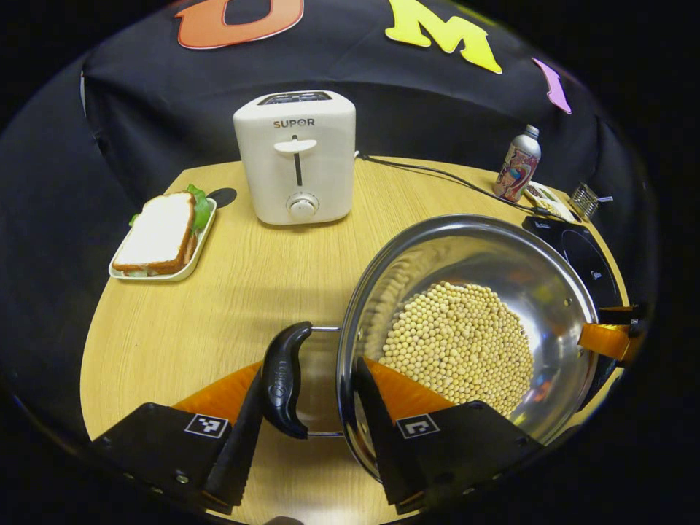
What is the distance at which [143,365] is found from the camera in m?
0.13

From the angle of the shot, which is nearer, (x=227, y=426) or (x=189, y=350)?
(x=227, y=426)

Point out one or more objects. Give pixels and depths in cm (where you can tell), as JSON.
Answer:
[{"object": "white toaster", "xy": [295, 157], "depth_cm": 18.9}, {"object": "black induction cooktop", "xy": [584, 255]}, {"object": "small tray", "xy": [196, 253], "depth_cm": 20.6}, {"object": "steel pot", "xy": [511, 251], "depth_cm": 18.8}]

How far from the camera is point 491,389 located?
0.497 feet

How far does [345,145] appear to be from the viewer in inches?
7.85

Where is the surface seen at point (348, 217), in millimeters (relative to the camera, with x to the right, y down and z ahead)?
(-1, -65, 294)

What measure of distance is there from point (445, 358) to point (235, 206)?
321 millimetres

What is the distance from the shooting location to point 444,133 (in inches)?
18.35

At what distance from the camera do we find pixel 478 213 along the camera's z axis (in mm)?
337

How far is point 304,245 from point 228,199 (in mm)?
158

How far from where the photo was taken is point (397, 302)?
0.621 feet

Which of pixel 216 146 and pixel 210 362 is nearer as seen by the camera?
pixel 210 362

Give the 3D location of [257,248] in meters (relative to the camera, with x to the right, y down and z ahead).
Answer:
(-0.102, -0.018, 0.242)

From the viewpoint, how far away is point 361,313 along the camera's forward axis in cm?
13.0

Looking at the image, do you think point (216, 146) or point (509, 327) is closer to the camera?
point (509, 327)

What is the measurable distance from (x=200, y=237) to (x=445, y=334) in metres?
0.28

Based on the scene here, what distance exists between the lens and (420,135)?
47.0 cm

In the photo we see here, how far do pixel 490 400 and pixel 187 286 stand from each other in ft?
1.05
